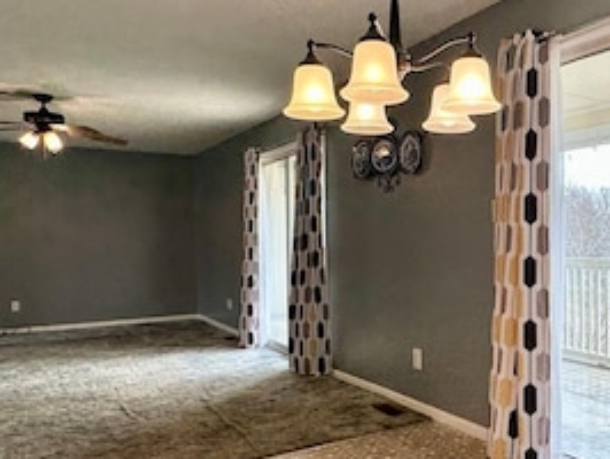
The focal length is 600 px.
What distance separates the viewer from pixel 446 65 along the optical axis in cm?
356

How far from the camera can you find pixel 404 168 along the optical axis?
4.00 m

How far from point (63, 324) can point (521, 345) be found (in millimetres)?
7333

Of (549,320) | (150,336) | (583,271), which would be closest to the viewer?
(549,320)

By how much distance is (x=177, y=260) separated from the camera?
9.35 meters

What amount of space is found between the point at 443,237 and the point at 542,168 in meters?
1.05

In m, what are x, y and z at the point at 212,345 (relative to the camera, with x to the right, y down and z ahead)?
(-0.91, 1.29, 7.00)

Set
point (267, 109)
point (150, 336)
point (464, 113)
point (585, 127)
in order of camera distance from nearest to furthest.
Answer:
point (464, 113), point (585, 127), point (267, 109), point (150, 336)

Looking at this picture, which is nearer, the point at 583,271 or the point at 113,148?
the point at 583,271

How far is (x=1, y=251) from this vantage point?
28.3 ft

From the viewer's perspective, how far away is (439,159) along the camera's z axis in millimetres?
3668

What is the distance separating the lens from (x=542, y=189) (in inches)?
105

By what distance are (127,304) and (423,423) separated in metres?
6.27

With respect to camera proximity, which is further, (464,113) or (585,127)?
(585,127)

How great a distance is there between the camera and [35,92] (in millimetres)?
5798

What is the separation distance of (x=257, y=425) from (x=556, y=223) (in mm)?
2237

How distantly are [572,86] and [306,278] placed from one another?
286cm

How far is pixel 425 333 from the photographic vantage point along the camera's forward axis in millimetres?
3801

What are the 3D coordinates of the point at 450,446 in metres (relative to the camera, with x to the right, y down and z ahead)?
(0.81, 1.20, 3.17)

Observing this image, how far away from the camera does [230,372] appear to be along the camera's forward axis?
5.49 m

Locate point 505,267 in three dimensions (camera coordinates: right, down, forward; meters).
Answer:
(1.02, 0.19, 2.88)

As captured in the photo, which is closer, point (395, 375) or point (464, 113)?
point (464, 113)

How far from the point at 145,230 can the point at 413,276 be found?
5968 millimetres
